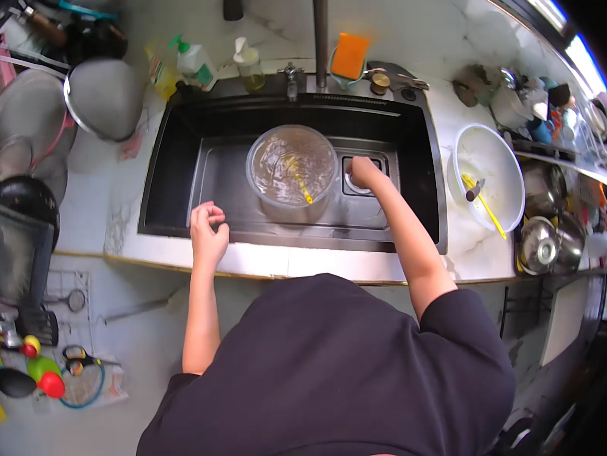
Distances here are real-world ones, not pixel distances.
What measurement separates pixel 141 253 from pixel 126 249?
6.0 centimetres

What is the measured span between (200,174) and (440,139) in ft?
2.507

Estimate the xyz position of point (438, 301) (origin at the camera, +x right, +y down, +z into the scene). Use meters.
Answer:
(0.190, 0.099, 0.273)

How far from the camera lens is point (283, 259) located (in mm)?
462

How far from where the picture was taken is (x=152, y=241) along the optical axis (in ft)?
1.582

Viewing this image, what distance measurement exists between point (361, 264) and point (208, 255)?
29.5 cm

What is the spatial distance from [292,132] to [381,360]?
0.597 meters

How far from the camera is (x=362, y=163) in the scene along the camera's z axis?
18.52 inches

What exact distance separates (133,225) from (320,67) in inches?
24.41

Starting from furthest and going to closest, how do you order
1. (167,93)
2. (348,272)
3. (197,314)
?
(167,93) > (348,272) > (197,314)

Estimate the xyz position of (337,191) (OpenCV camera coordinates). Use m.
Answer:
(0.110, -0.116, 0.735)

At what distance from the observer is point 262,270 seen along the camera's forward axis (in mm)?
458

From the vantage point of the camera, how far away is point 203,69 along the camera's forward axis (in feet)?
1.528

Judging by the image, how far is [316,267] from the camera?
0.461 m

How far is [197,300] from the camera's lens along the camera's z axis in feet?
1.127

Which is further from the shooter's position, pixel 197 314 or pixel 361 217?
pixel 361 217

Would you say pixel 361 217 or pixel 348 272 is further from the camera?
pixel 361 217

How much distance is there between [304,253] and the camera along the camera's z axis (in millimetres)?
464

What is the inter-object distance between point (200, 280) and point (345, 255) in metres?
0.280

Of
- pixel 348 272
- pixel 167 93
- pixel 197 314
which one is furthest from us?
pixel 167 93

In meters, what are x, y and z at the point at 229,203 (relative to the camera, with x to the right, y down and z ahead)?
(-0.245, -0.081, 0.744)

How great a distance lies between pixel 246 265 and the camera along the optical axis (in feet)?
1.503

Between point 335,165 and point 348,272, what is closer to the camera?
point 348,272
